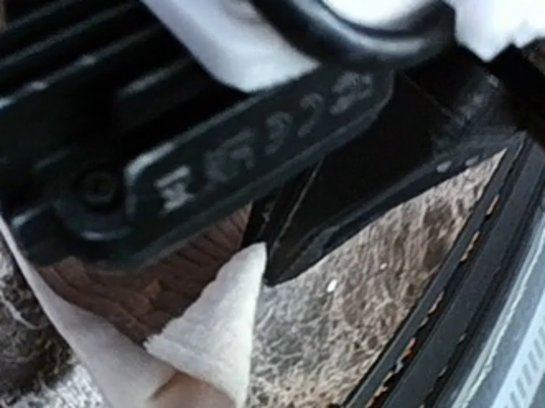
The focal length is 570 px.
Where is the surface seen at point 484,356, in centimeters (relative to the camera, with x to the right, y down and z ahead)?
(11.7, 8.3, 28.8)

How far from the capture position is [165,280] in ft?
0.460

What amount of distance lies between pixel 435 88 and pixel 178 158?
0.056 metres

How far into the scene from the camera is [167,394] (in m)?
0.125

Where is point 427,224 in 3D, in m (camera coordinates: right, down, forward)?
(0.077, 0.011, 0.276)

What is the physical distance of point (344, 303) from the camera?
23.1 cm

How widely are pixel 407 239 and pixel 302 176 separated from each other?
0.504ft

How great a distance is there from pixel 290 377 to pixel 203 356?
0.310ft

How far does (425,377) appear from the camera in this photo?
0.841 ft

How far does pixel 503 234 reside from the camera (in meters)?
0.325

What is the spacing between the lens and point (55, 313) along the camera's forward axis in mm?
141

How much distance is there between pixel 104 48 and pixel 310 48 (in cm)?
2.0

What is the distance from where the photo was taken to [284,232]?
0.450 feet

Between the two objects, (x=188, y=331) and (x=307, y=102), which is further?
(x=188, y=331)

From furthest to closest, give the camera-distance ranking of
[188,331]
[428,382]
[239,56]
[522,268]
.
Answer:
[522,268] → [428,382] → [188,331] → [239,56]

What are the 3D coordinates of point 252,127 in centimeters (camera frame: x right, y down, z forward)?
(-0.2, -0.8, 5.5)

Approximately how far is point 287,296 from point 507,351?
0.547ft

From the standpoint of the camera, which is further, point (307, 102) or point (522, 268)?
point (522, 268)

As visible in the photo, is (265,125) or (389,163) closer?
(265,125)

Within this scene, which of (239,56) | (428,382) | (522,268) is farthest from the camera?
(522,268)

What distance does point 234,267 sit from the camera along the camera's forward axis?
0.141m

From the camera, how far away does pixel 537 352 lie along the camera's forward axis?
32.7 cm

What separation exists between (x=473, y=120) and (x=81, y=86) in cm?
6.9
